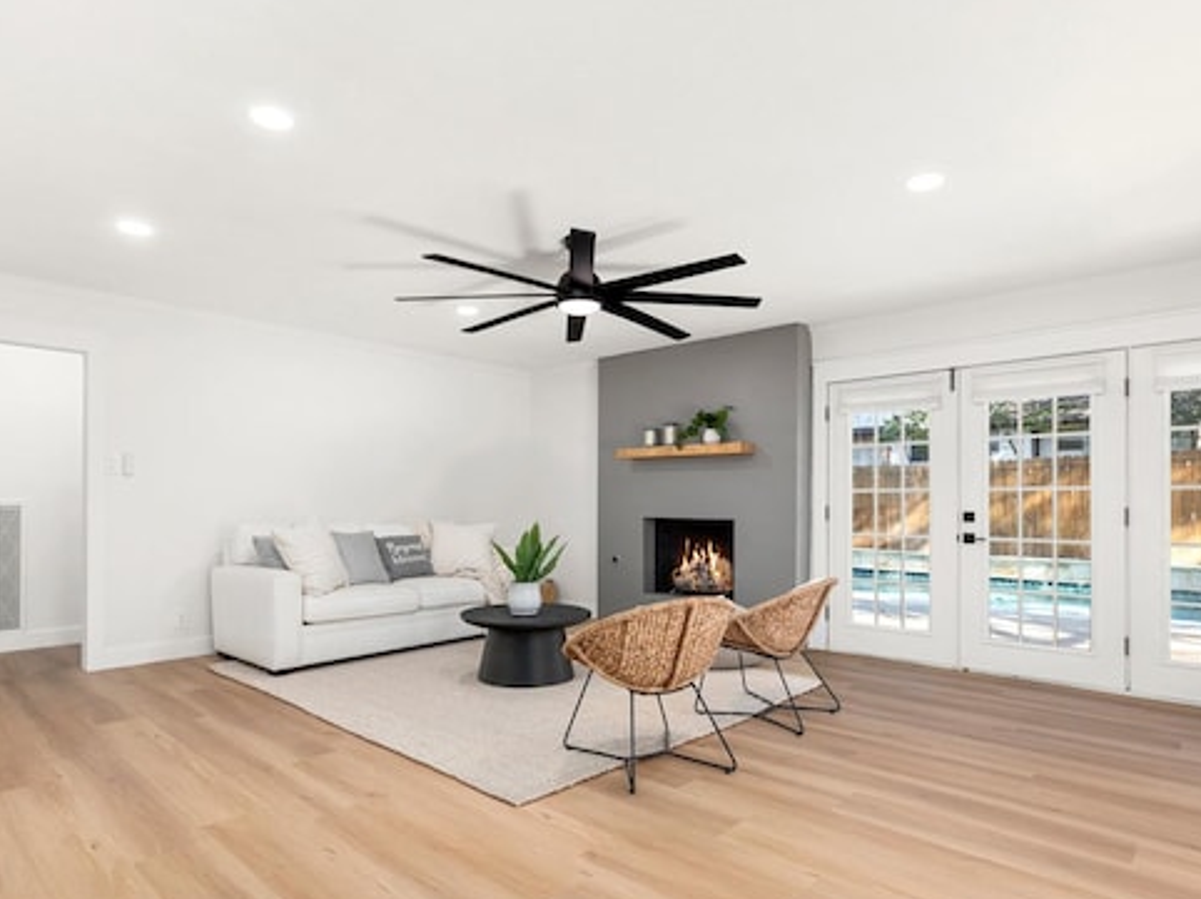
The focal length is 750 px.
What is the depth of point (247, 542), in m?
5.254
